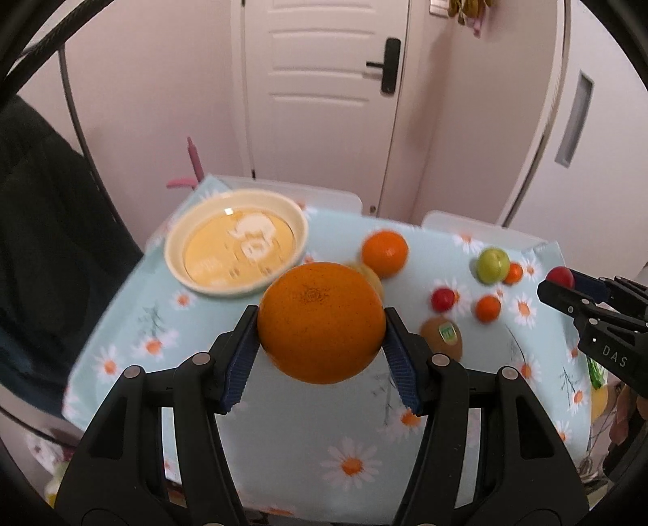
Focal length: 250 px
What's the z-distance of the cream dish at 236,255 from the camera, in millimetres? ~324 millimetres
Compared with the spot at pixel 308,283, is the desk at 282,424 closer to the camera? nope
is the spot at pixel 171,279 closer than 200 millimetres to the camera nope
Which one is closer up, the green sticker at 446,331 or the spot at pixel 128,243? the green sticker at 446,331
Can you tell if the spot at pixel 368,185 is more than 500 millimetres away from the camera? yep
